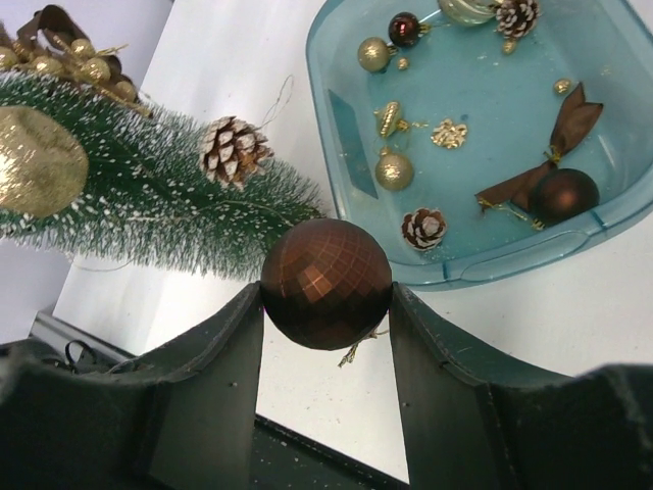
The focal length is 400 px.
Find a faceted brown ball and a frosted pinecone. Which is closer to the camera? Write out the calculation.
Faceted brown ball: at (328, 276), depth: about 12.9 cm
Frosted pinecone: at (235, 150), depth: about 19.6 cm
Depths: 12.9 < 19.6
Closer to the camera: faceted brown ball
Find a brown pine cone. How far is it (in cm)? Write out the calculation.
Position in the image: (424, 225)
Edge pixels: (404, 237), (445, 220)
Apparent size = sqrt((445 - 404)^2 + (237 - 220)^2) = 44 px
Real size: about 4.1 cm
Distance = focal length * real size / apparent size = 400 * 4.1 / 44 = 37.3 cm
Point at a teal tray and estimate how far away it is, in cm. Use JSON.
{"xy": [595, 43], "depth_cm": 31.7}
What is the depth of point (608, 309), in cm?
29.9
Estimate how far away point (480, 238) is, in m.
0.362
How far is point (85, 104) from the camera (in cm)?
18.8
